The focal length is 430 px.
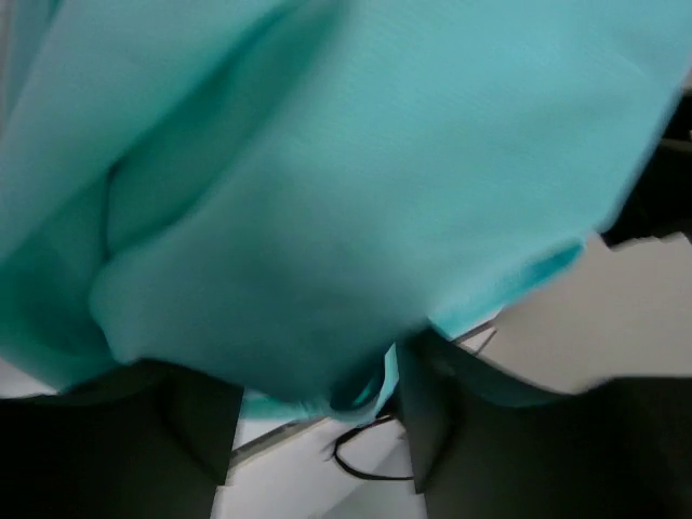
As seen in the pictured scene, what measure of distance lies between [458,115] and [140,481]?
0.093 meters

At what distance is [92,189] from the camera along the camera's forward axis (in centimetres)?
9.4

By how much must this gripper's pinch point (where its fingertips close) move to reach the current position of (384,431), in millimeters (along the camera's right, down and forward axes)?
(80, 254, 532)

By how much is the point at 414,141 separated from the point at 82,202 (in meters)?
0.074

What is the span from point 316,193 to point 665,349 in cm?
73.8

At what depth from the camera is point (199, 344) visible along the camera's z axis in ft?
0.325

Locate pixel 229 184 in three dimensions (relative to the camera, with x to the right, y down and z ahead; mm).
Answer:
(-22, -16, 86)

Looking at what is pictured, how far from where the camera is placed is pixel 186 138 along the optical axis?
0.091 meters

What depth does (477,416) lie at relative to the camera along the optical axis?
0.062 meters

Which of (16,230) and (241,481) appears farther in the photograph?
(241,481)

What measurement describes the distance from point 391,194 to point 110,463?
70 millimetres

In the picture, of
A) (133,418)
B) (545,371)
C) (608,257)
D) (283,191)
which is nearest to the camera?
(133,418)

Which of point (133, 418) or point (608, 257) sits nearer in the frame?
point (133, 418)

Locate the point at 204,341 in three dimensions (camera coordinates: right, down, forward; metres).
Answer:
(-0.031, 0.018, 0.100)

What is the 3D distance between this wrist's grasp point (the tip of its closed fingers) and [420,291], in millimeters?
53

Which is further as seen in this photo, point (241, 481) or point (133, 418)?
point (241, 481)

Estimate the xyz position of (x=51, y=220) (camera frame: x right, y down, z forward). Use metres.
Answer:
(-0.062, -0.009, 0.091)

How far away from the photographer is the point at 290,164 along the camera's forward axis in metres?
0.083

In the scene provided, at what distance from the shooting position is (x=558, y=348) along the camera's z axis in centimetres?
72.9

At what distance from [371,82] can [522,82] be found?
38 mm

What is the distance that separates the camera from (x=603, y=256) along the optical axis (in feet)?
2.152

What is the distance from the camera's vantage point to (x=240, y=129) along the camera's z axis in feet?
0.284

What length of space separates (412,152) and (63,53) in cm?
6.8

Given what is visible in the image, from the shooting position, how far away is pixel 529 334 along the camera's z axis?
0.759 metres

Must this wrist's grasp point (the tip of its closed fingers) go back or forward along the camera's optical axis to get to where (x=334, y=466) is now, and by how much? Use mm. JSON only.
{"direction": "forward", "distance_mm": 501}

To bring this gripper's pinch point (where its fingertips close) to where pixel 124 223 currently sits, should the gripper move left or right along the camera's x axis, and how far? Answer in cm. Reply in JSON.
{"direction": "left", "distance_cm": 4.5}

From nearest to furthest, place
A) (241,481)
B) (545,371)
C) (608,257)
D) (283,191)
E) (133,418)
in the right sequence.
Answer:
(133,418)
(283,191)
(241,481)
(608,257)
(545,371)
